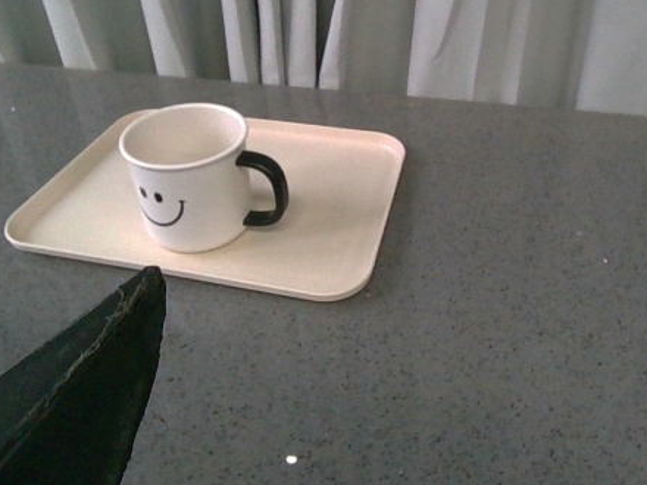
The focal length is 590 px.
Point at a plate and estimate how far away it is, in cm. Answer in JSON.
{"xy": [330, 224], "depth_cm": 48.2}
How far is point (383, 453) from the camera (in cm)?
31.8
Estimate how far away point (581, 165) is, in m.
0.558
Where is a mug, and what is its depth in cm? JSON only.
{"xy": [186, 178], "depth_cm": 40.2}
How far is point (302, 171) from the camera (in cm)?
54.8
